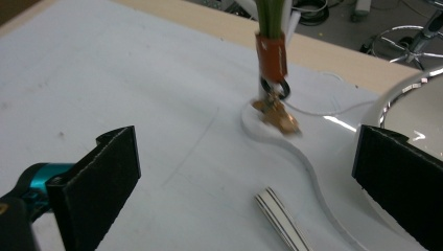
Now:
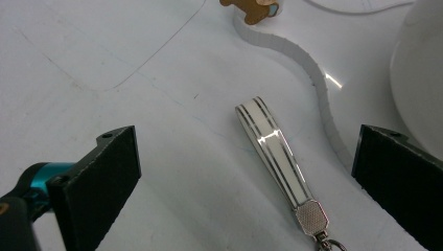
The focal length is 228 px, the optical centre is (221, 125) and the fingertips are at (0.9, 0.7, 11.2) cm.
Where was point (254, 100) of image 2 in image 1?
[267, 191]
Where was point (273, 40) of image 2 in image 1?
[272, 137]
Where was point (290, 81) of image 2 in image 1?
[289, 168]
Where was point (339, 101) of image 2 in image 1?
[326, 185]
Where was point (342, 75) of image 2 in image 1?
[326, 164]
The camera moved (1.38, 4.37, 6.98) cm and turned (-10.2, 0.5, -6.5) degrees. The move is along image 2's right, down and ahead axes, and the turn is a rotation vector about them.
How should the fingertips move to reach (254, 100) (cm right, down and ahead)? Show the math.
Same point in image 1: (267, 191)
Lens distortion: small
Without the rotation = (267, 191) rotated by (10.2, -0.5, 6.5) degrees = (258, 153)
Shift in y = 153 − 100 = 53 px
Pixels from centre = 153 − 125 = 28 px
Depth = (focal length × move down − pixels from centre × move ahead) ÷ shift = (228 × 4.37 − 28 × 6.98) ÷ 53 = (996.36 − 195.44) ÷ 53 = 800.92 ÷ 53 = 15.1 cm
Right of the camera = (x − centre x) × depth ÷ focal length = (254 − 221) × 15.1 ÷ 228 = 2.2 cm
Down from the camera = (y − centre y) × depth ÷ focal length = (100 − 125) × 15.1 ÷ 228 = -1.7 cm
From the fingertips = (right, down, depth) − fingertips = (2.2, -1.7, 15.1) − (0.9, 0.7, 11.2) = (1.3, -2.4, 3.9) cm
Would the fingertips close on that exact spot? no
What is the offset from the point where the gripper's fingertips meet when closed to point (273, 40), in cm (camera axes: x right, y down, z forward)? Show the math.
Same point in image 1: (272, 137)
Lens distortion: small
Without the rotation = (272, 137) rotated by (10.2, -0.5, 6.5) degrees = (271, 102)
Shift in y = 102 − 40 = 62 px
Pixels from centre = 102 − 125 = -23 px
Depth = (focal length × move down − pixels from centre × move ahead) ÷ shift = (228 × 4.37 − (-23) × 6.98) ÷ 62 = (996.36 − (-160.54)) ÷ 62 = 1156.9 ÷ 62 = 18.7 cm
Right of the camera = (x − centre x) × depth ÷ focal length = (273 − 221) × 18.7 ÷ 228 = 4.3 cm
Down from the camera = (y − centre y) × depth ÷ focal length = (40 − 125) × 18.7 ÷ 228 = -7.0 cm
From the fingertips = (right, down, depth) − fingertips = (4.3, -7.0, 18.7) − (0.9, 0.7, 11.2) = (3.4, -7.7, 7.5) cm
Would the fingertips close on that exact spot? no
